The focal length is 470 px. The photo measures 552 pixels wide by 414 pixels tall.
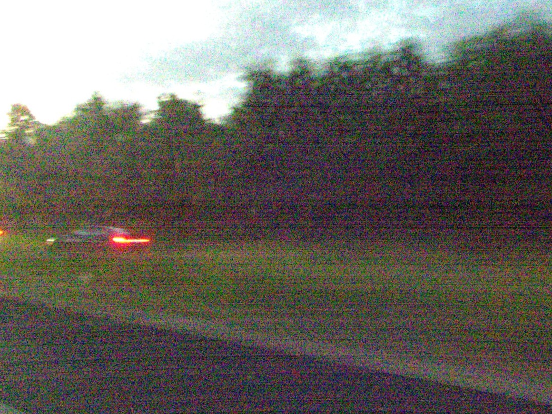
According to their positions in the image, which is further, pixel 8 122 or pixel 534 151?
pixel 8 122

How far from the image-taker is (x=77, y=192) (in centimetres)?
3523

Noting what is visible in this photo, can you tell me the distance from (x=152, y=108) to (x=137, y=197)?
19.6 m

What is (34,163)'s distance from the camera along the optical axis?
3693cm

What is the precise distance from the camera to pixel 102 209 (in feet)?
111

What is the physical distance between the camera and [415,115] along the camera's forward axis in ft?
95.1

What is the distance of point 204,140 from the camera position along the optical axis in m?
32.1

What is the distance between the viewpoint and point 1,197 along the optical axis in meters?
39.0

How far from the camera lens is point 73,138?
37734 millimetres

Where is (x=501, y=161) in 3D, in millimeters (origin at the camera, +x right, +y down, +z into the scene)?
(11571, -2256, 23020)

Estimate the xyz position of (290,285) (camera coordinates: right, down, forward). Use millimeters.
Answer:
(274, 1314, 8186)

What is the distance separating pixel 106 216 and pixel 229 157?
1062 centimetres

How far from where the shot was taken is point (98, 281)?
10191 millimetres

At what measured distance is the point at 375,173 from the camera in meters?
25.8

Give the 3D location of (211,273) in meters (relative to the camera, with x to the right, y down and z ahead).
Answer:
(-1.14, 1.15, 8.52)

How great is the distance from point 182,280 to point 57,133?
30702mm

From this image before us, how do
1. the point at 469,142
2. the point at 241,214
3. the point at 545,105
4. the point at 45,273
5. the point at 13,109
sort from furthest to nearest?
1. the point at 13,109
2. the point at 241,214
3. the point at 545,105
4. the point at 469,142
5. the point at 45,273

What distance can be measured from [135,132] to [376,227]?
84.5 feet

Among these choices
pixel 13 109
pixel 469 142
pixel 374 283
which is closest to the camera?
pixel 374 283

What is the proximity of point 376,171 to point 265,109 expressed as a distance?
27.0ft

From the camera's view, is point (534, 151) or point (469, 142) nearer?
point (469, 142)

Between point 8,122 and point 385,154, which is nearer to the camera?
point 385,154

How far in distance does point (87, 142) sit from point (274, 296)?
1570 inches
